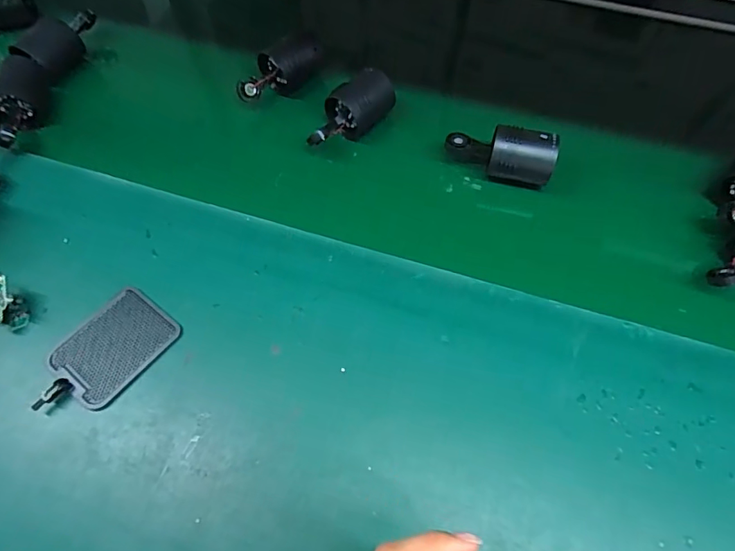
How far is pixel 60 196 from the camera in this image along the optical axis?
51.8cm

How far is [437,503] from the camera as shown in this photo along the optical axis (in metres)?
0.371

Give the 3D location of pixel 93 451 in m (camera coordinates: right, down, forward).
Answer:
(-0.223, 0.144, 0.391)

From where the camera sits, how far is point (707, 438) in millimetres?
389

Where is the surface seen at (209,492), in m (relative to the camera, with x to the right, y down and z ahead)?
(-0.123, 0.169, 0.373)

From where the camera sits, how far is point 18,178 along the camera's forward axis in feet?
1.750

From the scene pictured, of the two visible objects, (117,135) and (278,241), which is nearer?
(278,241)

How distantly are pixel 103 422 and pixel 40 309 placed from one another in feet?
0.444

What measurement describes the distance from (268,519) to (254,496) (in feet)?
0.067

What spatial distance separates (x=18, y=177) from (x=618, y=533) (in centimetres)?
67.9

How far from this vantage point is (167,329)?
44.0cm

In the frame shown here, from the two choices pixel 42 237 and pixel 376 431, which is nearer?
pixel 376 431

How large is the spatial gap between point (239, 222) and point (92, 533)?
0.295m

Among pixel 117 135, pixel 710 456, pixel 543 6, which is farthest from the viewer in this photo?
pixel 543 6

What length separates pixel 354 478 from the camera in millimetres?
379

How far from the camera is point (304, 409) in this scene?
0.402 m

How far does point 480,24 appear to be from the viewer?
0.870 m

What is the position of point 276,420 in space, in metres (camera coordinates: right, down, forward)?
(-0.075, 0.121, 0.397)

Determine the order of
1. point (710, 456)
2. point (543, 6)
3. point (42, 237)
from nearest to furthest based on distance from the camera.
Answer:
point (710, 456) → point (42, 237) → point (543, 6)

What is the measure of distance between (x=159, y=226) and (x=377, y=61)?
592 millimetres

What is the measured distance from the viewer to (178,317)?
1.472ft

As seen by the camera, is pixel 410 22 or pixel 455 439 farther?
pixel 410 22

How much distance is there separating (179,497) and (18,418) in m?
0.158
